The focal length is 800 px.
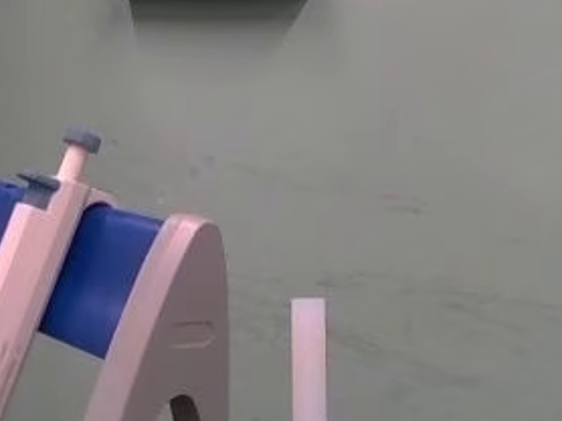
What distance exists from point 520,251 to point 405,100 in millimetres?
173

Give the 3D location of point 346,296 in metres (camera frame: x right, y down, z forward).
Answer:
(0.061, 0.080, 0.757)

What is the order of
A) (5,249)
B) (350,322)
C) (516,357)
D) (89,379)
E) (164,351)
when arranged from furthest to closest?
(89,379)
(350,322)
(516,357)
(5,249)
(164,351)

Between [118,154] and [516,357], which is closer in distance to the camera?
[516,357]

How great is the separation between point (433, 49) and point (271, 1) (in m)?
0.193

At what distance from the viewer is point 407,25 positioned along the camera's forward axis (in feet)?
2.427

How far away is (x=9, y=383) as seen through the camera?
0.372 m

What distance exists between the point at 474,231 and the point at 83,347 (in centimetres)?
41.7

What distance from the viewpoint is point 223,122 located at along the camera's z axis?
2.782 feet

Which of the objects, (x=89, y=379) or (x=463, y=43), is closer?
(x=463, y=43)

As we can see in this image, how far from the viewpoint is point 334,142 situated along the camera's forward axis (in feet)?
2.541

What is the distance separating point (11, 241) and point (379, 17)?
1.588ft

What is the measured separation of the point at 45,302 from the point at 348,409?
0.430 m

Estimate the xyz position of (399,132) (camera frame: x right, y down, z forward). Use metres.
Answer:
(0.109, -0.073, 0.739)

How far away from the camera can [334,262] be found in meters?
0.766

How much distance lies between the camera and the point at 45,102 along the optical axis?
1006 mm

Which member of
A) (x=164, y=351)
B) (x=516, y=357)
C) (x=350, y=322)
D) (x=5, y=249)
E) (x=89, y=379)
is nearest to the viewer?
(x=164, y=351)

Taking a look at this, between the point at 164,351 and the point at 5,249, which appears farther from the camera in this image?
the point at 5,249

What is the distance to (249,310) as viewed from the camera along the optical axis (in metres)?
0.815

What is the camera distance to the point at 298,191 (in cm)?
79.4

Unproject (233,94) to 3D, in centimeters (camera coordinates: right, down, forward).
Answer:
(-5.1, -12.4, 84.4)

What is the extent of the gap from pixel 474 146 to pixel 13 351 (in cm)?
45.7

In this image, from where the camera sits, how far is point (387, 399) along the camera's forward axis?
2.391 ft
